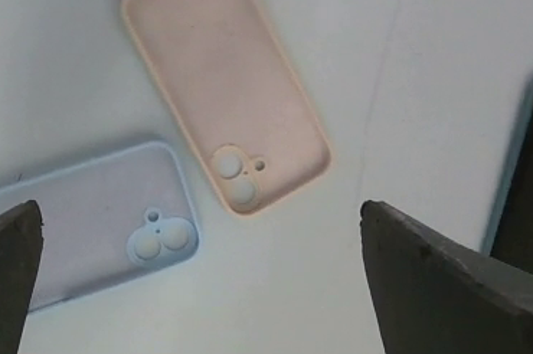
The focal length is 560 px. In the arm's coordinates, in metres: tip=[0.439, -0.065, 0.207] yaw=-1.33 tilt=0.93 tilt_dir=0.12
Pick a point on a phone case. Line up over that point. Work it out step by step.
Phone case: pixel (205, 41)
Going straight down, the gripper lands at: (153, 191)
Error right in the image ≈ 0.031 m
Error up in the image ≈ 0.089 m
Image right, in the arm's axes = (cos(yaw), sin(yaw)) = (cos(-1.33), sin(-1.33)) = (0.238, -0.971)
Image up, in the arm's axes = (-sin(yaw), cos(yaw)) = (0.971, 0.238)
Move = error right * image right + error up * image up = 0.031 * (0.238, -0.971) + 0.089 * (0.971, 0.238) = (0.094, -0.009) m
New position = tip + move = (0.439, -0.065) + (0.094, -0.009) = (0.533, -0.074) m
Distance to move = sqrt(0.094^2 + (-0.009)^2) = 0.094 m
Lined up to begin with (within 0.02 m)? 0.094 >= 0.02, so no
